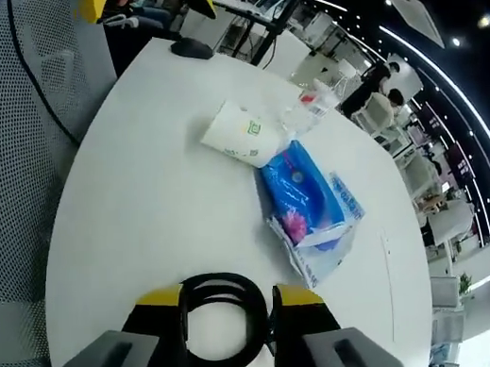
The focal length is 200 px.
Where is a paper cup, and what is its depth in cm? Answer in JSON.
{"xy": [237, 134], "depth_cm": 20.8}
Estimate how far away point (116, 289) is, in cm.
13.5
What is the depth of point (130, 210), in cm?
17.1
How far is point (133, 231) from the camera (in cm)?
16.4
